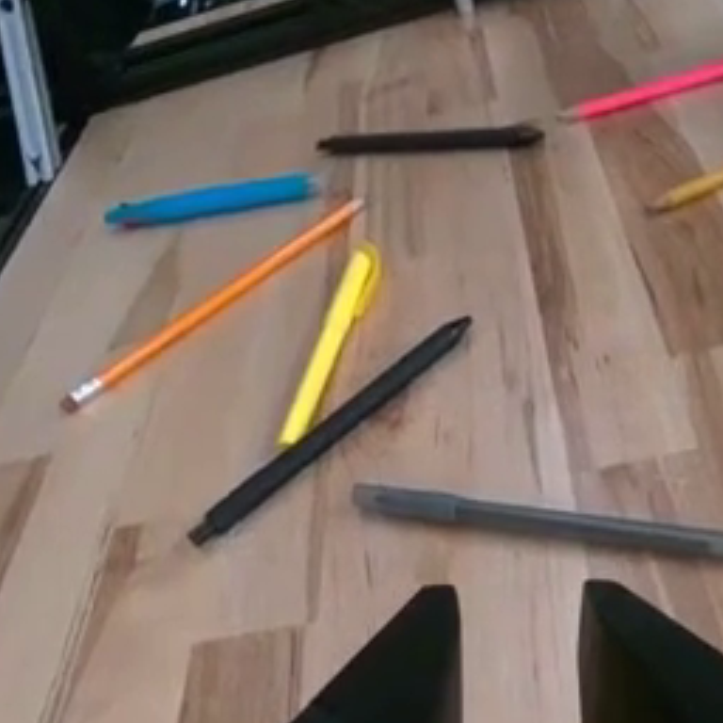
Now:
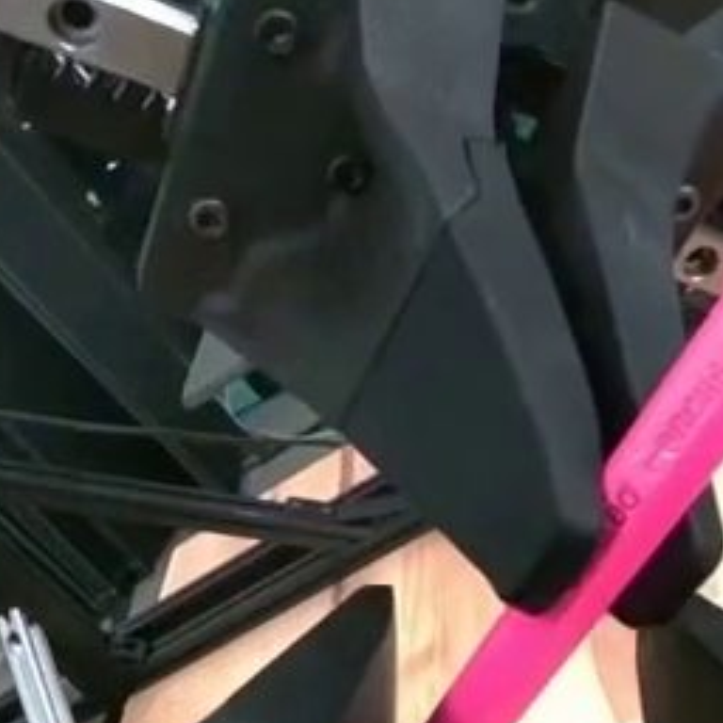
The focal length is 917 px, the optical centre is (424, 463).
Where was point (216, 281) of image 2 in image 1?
moved
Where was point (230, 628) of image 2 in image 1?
[206, 70]
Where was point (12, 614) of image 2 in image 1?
out of view
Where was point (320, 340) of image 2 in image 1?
moved
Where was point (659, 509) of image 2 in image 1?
moved
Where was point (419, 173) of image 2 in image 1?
out of view
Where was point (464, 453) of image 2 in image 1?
moved
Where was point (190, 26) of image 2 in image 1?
out of view
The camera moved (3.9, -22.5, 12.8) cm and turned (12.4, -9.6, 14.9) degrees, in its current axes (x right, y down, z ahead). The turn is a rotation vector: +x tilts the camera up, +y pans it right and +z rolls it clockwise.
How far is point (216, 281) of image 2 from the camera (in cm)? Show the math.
Match in image 1: it moved, so can't triangulate
Depth by eye: about 12.0 cm
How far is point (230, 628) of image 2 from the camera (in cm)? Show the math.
Match in image 1: (206, 70)
Lens distortion: small
Corrected for the turn = (206, 70) rotated by (-12.4, 9.6, -14.9) degrees = (310, 337)
Parallax in y = 337 - 628 = -291 px
Pixels from centre = 337 - 463 = -126 px
Depth = (focal length * move down - pixels from centre * move ahead) / parallax = (917 * (-22.5) - (-126) * 12.8) / (-291) = (-20632.5 - (-1612.8)) / (-291) = -19019.7 / (-291) = 65.4 cm
